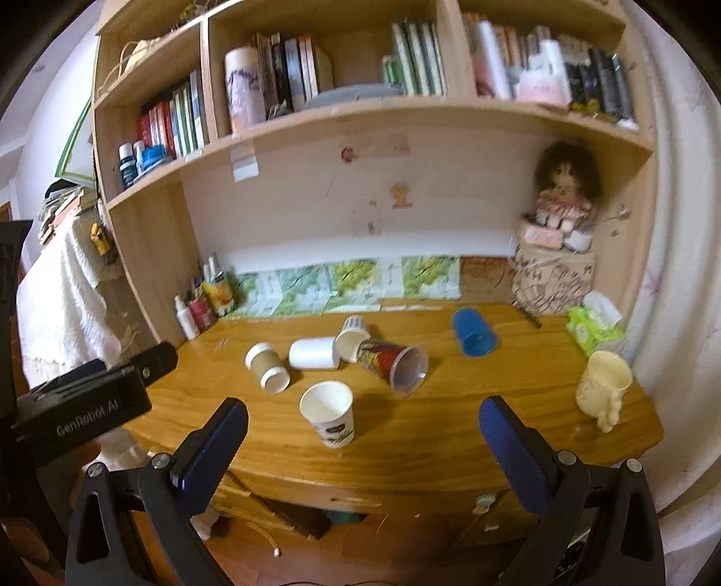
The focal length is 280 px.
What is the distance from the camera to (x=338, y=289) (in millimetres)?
790

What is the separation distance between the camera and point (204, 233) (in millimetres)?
740

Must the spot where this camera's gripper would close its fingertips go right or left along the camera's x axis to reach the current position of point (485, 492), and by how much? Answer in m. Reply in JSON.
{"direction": "right", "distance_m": 0.164}

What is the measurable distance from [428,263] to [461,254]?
3.63 inches

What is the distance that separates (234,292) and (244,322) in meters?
0.17

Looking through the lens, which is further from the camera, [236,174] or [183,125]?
[236,174]

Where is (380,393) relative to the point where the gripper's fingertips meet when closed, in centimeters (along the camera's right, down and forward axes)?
(2.6, 9.4, 33.9)

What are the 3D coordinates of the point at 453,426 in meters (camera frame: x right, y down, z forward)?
(0.135, 0.166, 0.388)

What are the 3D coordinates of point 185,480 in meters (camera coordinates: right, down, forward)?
(-0.055, 0.050, 0.062)

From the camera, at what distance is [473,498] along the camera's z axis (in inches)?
12.67

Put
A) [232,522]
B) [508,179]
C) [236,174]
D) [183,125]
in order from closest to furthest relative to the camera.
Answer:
1. [183,125]
2. [508,179]
3. [236,174]
4. [232,522]

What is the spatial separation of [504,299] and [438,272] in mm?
193

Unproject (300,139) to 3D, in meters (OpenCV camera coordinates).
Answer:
(-0.137, -0.381, 0.499)

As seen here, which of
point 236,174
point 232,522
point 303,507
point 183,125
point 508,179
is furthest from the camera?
point 232,522

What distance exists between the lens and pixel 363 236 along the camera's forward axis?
0.70 meters

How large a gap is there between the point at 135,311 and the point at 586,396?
40.24 inches

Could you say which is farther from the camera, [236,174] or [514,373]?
[236,174]

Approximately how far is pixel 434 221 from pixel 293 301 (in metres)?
0.45

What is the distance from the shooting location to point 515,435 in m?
0.08

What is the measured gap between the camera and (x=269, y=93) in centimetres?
35.5

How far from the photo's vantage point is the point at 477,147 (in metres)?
0.53

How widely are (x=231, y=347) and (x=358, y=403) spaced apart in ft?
1.25

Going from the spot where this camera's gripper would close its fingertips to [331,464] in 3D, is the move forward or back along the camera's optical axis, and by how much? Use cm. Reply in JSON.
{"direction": "forward", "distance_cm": 23.1}

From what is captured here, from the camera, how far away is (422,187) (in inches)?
23.96

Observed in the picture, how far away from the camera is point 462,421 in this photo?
15.43 inches

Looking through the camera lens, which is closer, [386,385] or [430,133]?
[386,385]

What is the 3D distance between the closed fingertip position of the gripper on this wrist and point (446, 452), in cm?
29.5
